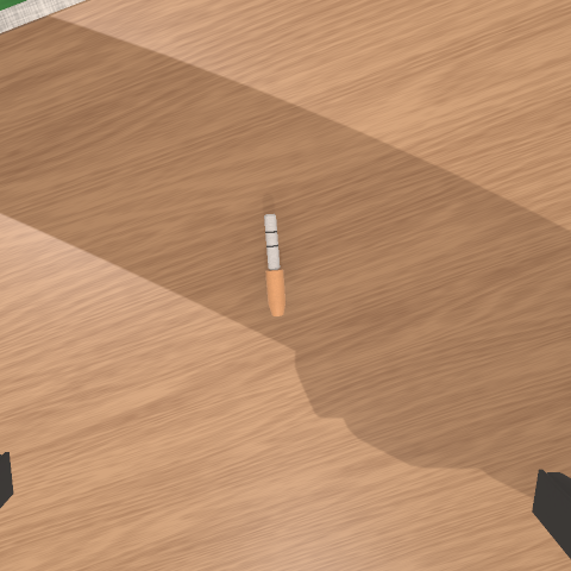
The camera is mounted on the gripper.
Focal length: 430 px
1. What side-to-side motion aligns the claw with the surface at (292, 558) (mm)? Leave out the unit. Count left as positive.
-11
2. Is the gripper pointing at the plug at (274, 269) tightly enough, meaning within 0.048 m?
yes
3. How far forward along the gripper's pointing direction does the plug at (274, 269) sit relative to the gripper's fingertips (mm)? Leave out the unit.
152
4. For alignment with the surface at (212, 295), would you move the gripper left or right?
left
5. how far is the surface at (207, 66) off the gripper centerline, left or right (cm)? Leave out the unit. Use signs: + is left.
+3.5
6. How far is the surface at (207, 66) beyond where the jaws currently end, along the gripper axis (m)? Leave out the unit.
0.161
